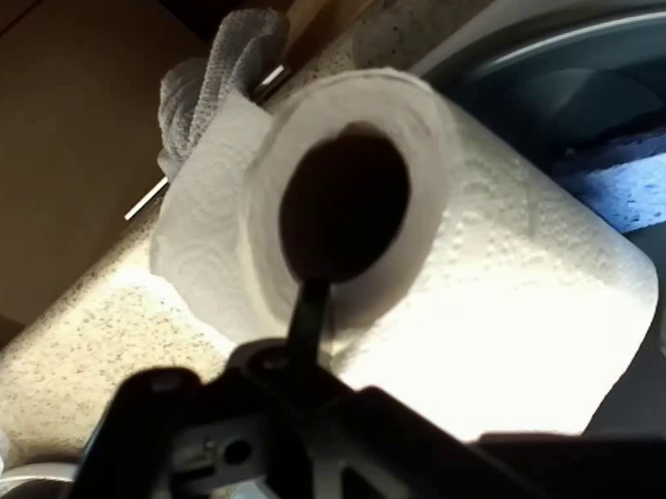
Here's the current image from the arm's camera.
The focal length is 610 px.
nearer the camera? the surface at (112,322) or the surface at (496,475)
Reply in plain English. Answer: The surface at (496,475) is closer to the camera.
Need depth of the surface at (604,119) from the camera. Measure in cm. Reply in plain English. Answer: 32cm.
Give the 3D distance separating the surface at (37,280) and the surface at (7,13). Measure in cm. Reply in plain English. Answer: Just about 39cm.
Does the camera see the surface at (37,280) from a shorter distance than the surface at (335,460)? Answer yes or no. Answer: no
